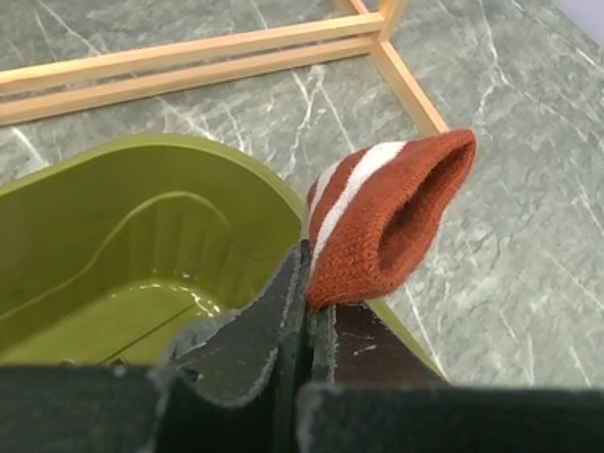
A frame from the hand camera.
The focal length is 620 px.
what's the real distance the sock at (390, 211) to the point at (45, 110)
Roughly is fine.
~18 inches
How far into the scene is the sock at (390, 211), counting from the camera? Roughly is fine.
~4 inches
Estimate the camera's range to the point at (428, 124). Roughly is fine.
~23 inches
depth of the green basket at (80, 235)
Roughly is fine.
~14 inches
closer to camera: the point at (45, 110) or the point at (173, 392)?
the point at (173, 392)
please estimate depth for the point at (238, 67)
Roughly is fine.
~22 inches
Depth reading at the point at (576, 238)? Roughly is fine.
~23 inches
